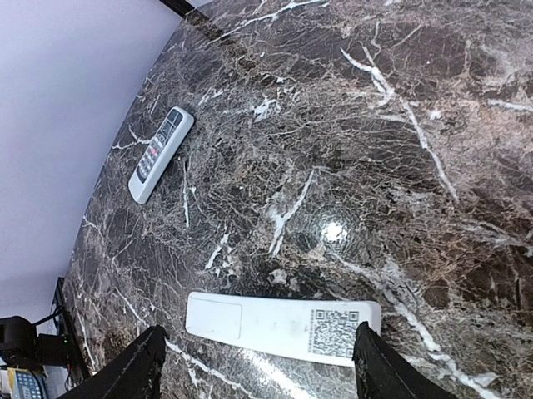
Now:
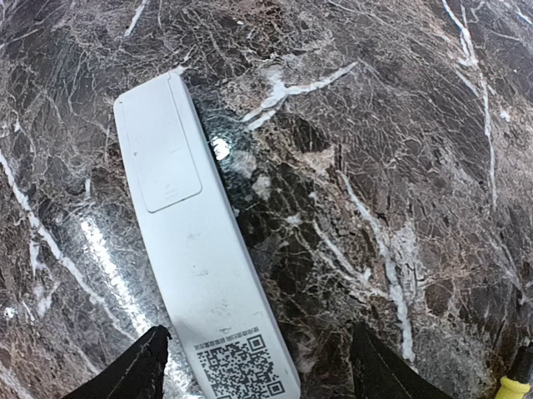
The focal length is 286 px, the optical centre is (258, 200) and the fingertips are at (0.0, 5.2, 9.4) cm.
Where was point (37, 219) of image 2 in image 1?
[188, 355]
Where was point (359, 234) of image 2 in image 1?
[358, 284]
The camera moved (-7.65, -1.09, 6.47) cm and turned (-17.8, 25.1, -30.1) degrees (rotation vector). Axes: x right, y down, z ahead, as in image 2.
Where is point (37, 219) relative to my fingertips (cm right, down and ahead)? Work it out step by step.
In image 1: (188, 355)
Lens distortion: too large to triangulate
Depth by eye ≈ 13.1 cm
Right of the camera ≈ -12.9 cm
Down from the camera ≈ 1.2 cm
From the fingertips = (right, down, depth) − fingertips = (-12.9, 1.2, 13.1) − (0.0, 5.2, 9.4) = (-12.9, -4.0, 3.7) cm
Is that point where the fingertips would close? no
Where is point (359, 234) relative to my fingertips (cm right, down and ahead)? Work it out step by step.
In image 1: (358, 284)
Lens distortion: small
Without the rotation = (358, 284) rotated by (17.8, -25.1, 30.1) degrees = (203, 198)
Parallax in x = 203 − 359 = -156 px
Pixels from centre = 203 − 258 = -55 px
Depth = (focal length × move right − pixels from centre × move ahead) / parallax = (286 × (-7.65) − (-55) × 6.47) / (-156) = (-2187.9 − (-355.85)) / (-156) = -1832.05 / (-156) = 11.7 cm
Right of the camera ≈ 4.3 cm
Down from the camera ≈ 1.5 cm
From the fingertips = (right, down, depth) − fingertips = (4.3, 1.5, 11.7) − (0.0, 5.2, 9.4) = (4.3, -3.7, 2.3) cm
Is that point where the fingertips would close? no
